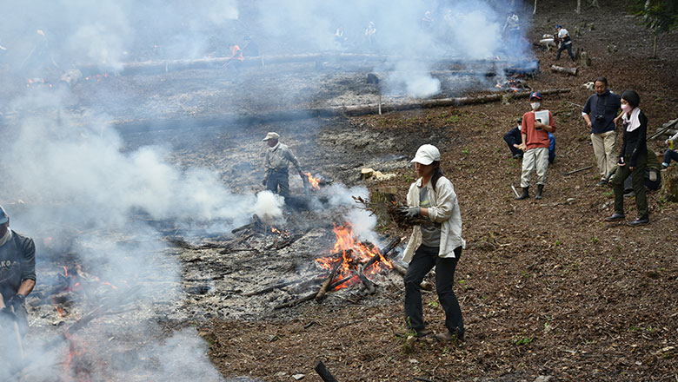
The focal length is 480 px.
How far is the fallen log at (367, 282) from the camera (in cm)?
678.9
